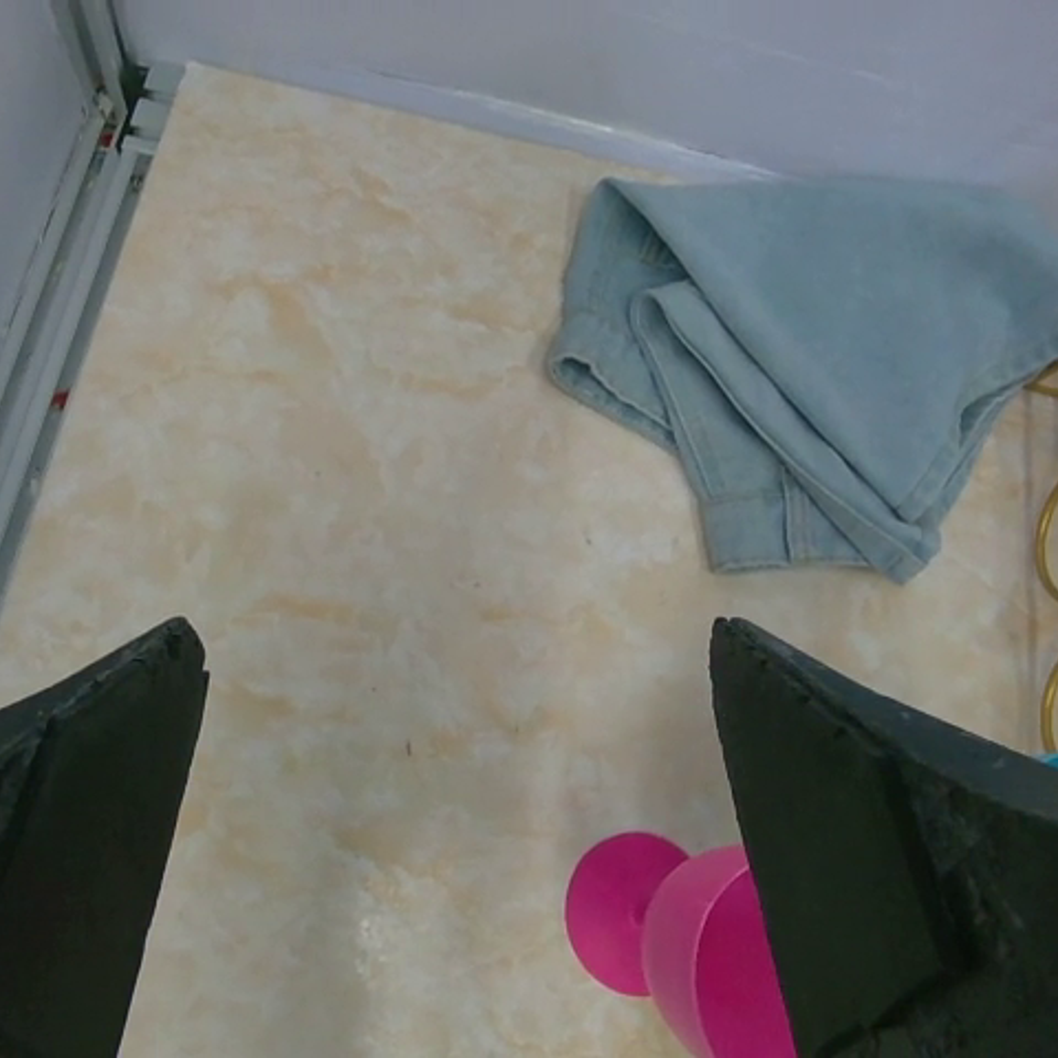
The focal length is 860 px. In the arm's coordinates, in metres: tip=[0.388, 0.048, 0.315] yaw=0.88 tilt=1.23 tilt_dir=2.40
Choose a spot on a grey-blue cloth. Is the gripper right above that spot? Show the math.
Grey-blue cloth: pixel (821, 340)
Spot straight below the gripper: (382, 778)
Gap right in the image ≈ 0.245 m
Gap up in the image ≈ 0.245 m
Image right, in the arm's axes = (cos(yaw), sin(yaw)) = (cos(0.88), sin(0.88)) = (0.637, 0.771)
Image up, in the arm's axes = (-sin(yaw), cos(yaw)) = (-0.771, 0.637)
Move = gap right × image right + gap up × image up = 0.245 × (0.637, 0.771) + 0.245 × (-0.771, 0.637) = (-0.033, 0.345) m
Target = tip + move = (0.388, 0.048) + (-0.033, 0.345) = (0.355, 0.393) m
Distance to move = √((-0.033)² + 0.345²) = 0.347 m
Lined up (within 0.02 m)? 0.347 ≥ 0.02, so no
